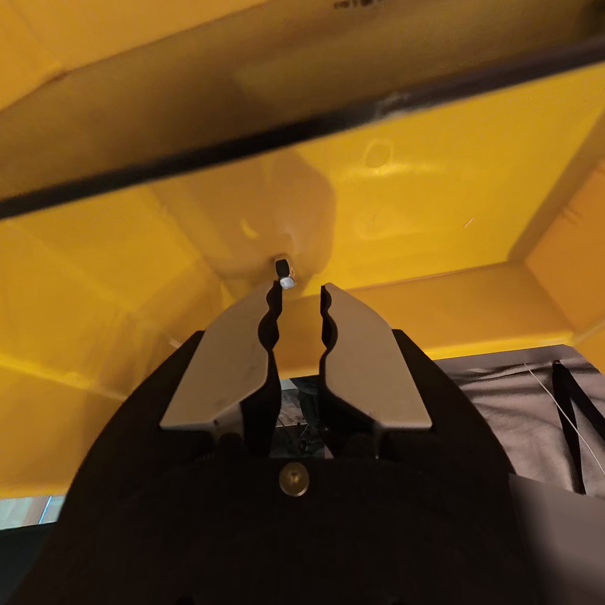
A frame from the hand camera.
1. What depth does the camera see the spot at pixel (x=518, y=133) at?
9.6 cm
2. Compute the depth of the spot at pixel (x=211, y=142) in camera coordinates.
8.3 cm
3. Guess how far the spot at pixel (x=6, y=45) is from the lens.
6.6 cm
4. Of the two, the spot at pixel (x=349, y=65) and the spot at pixel (x=155, y=170), which is closest to the camera?
the spot at pixel (x=349, y=65)
5. Check the photo: how much farther is the spot at pixel (x=253, y=142) than the spot at pixel (x=239, y=2)?
2.5 cm
6. From the spot at pixel (x=518, y=133), how far is the spot at pixel (x=239, y=2)?
10.3 cm
7. How far apart, point to point, are the spot at pixel (x=155, y=170) and the spot at pixel (x=349, y=65)?
7.4 cm
